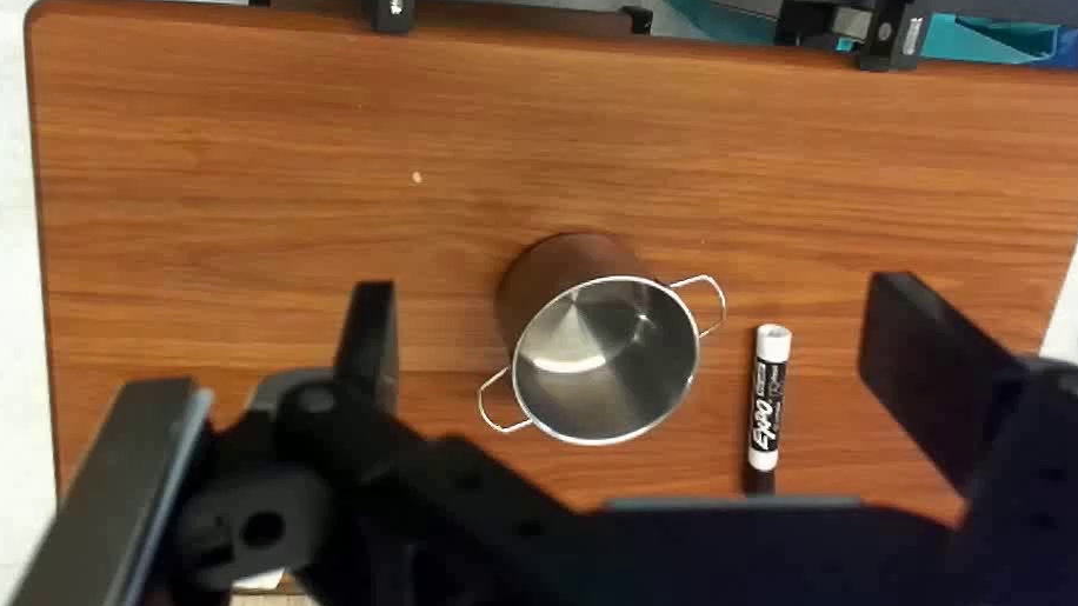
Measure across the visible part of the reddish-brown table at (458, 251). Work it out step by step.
True size ≈ 59.8 cm
Edge pixels: (40, 239), (1064, 270)
Size in the image = sqrt((1064 - 40)^2 + (270 - 239)^2) = 1024 px
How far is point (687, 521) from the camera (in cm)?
9.3
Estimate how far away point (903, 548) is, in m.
0.089
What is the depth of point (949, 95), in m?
0.489
